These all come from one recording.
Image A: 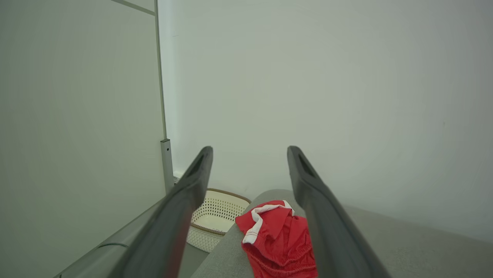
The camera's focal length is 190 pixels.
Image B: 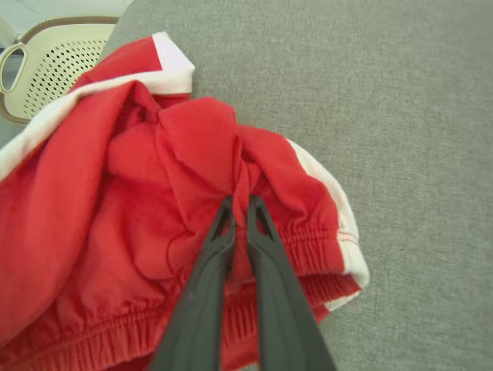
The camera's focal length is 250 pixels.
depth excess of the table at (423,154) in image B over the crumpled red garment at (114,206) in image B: 2.9 centimetres
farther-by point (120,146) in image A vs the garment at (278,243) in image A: 34.4 centimetres
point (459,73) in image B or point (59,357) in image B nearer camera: Point (59,357) in image B
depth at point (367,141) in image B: 14.5 centimetres
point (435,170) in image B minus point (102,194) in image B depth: 2.4 centimetres
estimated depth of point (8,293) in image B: 9.0 centimetres
